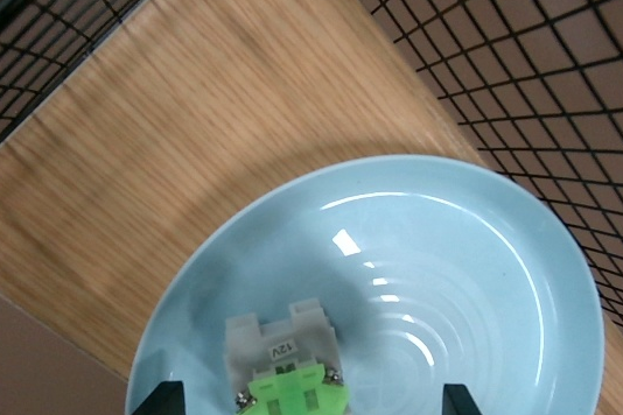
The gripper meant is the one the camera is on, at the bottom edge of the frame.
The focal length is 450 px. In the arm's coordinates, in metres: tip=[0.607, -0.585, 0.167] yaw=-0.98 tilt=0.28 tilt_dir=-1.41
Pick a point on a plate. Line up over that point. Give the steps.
Plate: at (491, 303)
Going straight down, the gripper lands at: (313, 410)
Error right in the picture ≈ 0.077 m
Error up in the picture ≈ 0.029 m
Picture right, in the arm's axes = (cos(yaw), sin(yaw)) = (cos(-0.98), sin(-0.98)) = (0.557, -0.830)
Picture up, in the arm's axes = (-sin(yaw), cos(yaw)) = (0.830, 0.557)
Move = error right · picture right + error up · picture up = 0.077 · (0.557, -0.830) + 0.029 · (0.830, 0.557) = (0.067, -0.048) m
New position = tip + move = (0.607, -0.585) + (0.067, -0.048) = (0.674, -0.633) m
Length of the move = √(0.067² + (-0.048)²) = 0.082 m
Already lined up (within 0.02 m)? 0.082 ≥ 0.02, so no
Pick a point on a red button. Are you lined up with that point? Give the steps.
Red button: at (289, 410)
Going straight down, the gripper lands at: (313, 410)
Error right in the picture ≈ -0.011 m
Error up in the picture ≈ 0.011 m
Picture right, in the arm's axes = (cos(yaw), sin(yaw)) = (cos(-0.98), sin(-0.98)) = (0.557, -0.830)
Picture up, in the arm's axes = (-sin(yaw), cos(yaw)) = (0.830, 0.557)
Move = error right · picture right + error up · picture up = -0.011 · (0.557, -0.830) + 0.011 · (0.830, 0.557) = (0.003, 0.015) m
New position = tip + move = (0.607, -0.585) + (0.003, 0.015) = (0.610, -0.570) m
Length of the move = √(0.003² + 0.015²) = 0.015 m
Lined up (within 0.02 m)? 0.015 < 0.02, so yes
